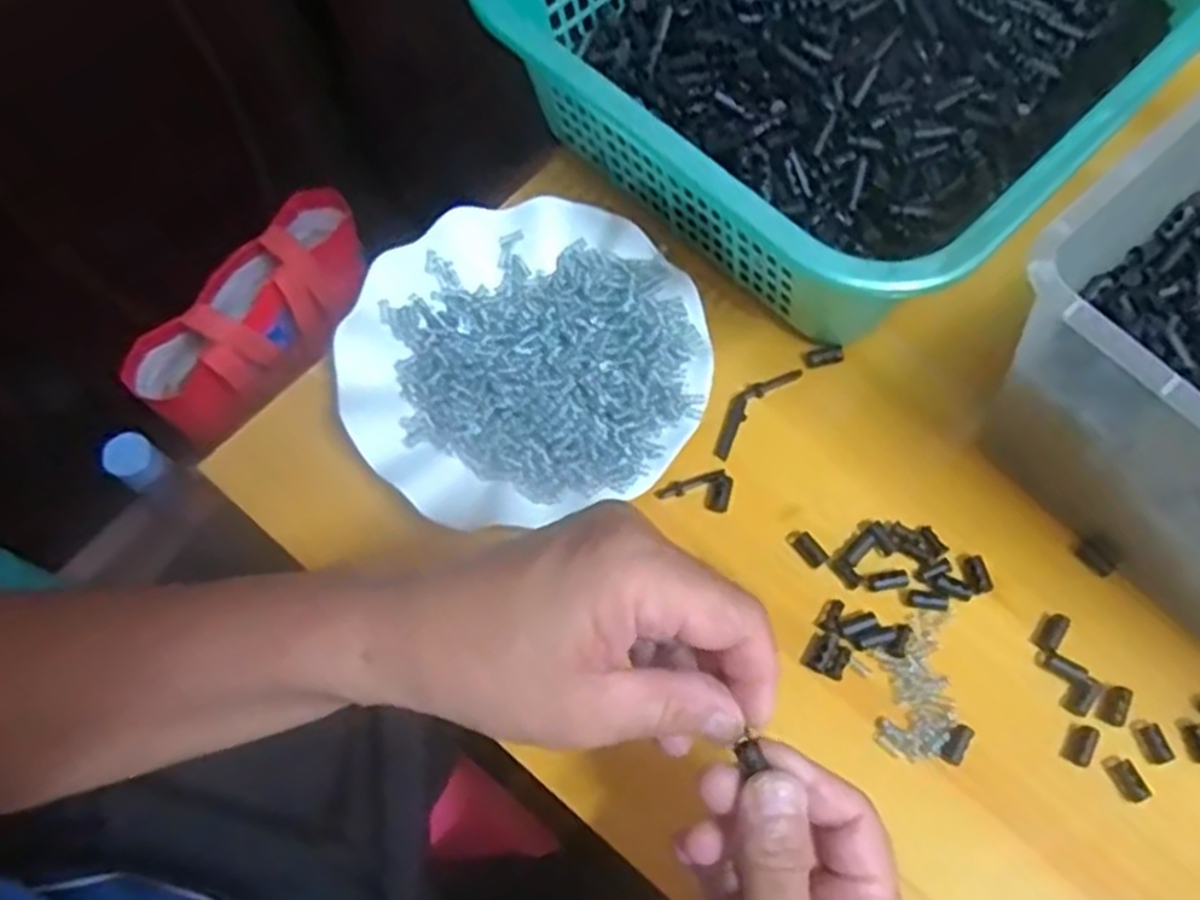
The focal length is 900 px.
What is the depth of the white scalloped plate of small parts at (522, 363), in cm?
45.8
